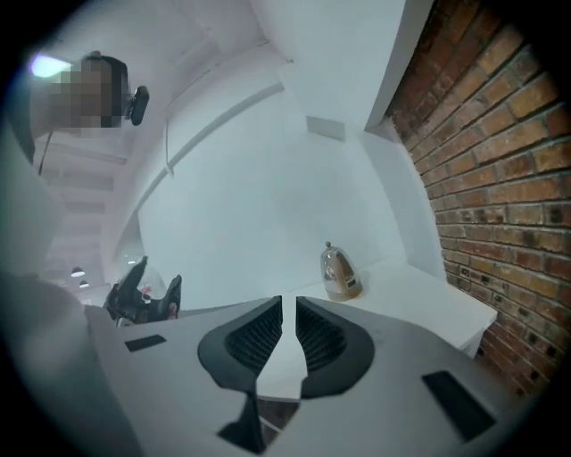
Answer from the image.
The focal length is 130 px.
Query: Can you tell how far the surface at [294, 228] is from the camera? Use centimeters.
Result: approximately 75.6 cm
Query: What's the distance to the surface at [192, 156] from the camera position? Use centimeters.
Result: approximately 93.7 cm
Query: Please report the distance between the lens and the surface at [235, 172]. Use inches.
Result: approximately 32.9 in
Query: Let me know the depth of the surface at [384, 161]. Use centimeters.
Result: approximately 47.7 cm
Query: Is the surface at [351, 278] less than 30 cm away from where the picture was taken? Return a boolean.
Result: false
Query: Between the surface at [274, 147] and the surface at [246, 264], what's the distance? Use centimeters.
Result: approximately 76.9 cm
